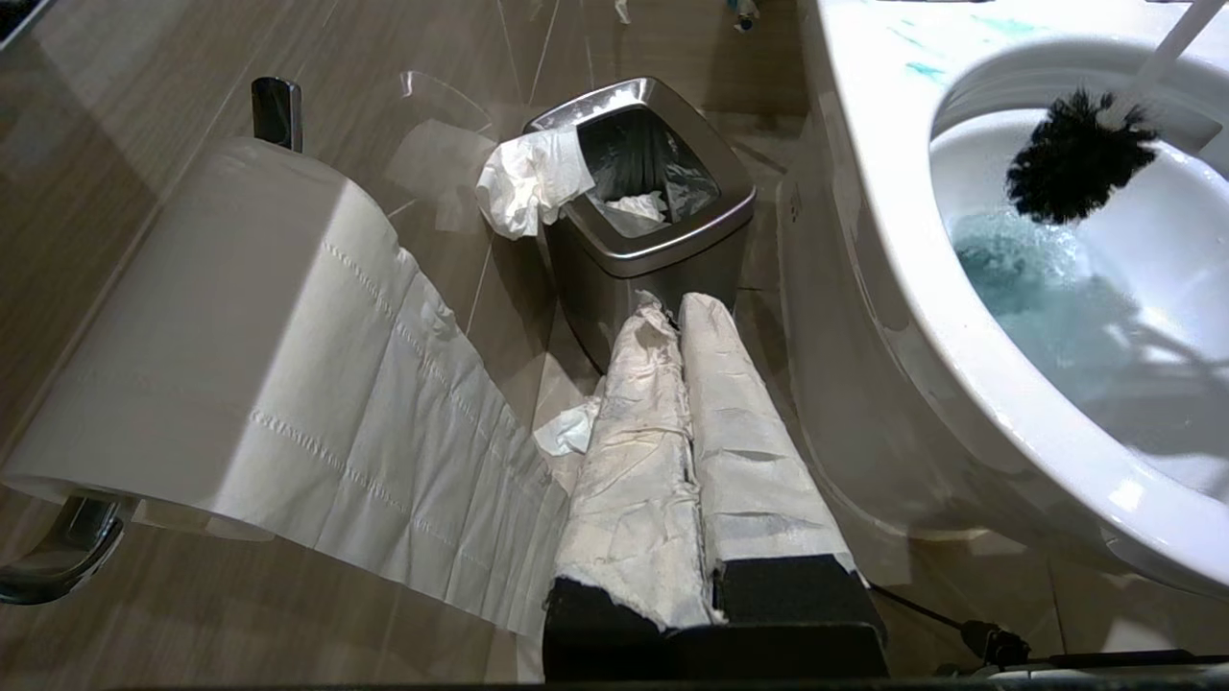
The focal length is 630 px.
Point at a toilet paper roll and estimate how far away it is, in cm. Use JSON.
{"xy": [241, 335], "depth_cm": 16.6}
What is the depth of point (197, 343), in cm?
16.0
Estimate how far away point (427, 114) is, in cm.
46.1
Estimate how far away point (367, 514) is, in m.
0.215
